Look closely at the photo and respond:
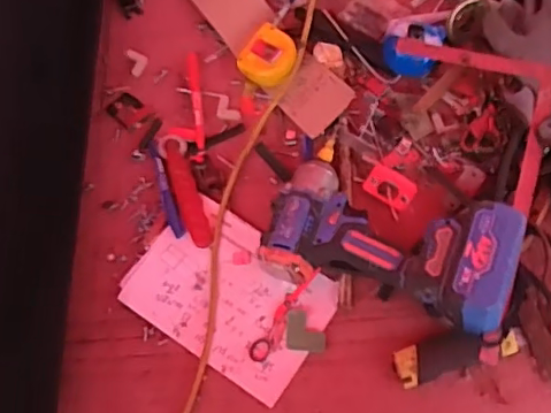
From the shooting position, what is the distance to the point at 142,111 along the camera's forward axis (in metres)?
0.81

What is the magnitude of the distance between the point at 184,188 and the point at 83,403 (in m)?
0.26

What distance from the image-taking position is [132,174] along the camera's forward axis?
78.5 centimetres

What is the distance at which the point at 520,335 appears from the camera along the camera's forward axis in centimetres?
67.2

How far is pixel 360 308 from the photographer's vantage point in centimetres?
71.1

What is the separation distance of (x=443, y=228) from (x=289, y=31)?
32.5cm

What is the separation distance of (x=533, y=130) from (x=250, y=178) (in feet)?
1.04

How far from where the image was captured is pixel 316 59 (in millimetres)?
803

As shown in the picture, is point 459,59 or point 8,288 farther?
point 459,59

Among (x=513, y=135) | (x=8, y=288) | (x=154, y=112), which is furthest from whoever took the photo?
(x=154, y=112)

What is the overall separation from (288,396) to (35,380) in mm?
250

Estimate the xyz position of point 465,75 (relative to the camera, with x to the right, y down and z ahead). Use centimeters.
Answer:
(22.1, -15.3, 77.3)

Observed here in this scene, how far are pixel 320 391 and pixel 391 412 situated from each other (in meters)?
0.07

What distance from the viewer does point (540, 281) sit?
684mm

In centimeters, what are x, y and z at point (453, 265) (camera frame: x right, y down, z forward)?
(16.6, 5.5, 61.5)

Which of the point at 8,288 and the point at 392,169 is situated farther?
the point at 392,169

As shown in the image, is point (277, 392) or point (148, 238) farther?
point (148, 238)

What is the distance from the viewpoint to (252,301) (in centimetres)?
72.2

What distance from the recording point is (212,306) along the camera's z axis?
0.72m

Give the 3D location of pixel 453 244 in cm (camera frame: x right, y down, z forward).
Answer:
(16.8, 3.6, 62.3)

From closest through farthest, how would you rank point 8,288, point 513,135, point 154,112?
point 8,288, point 513,135, point 154,112

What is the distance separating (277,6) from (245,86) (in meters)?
0.11

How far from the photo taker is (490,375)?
0.68 metres
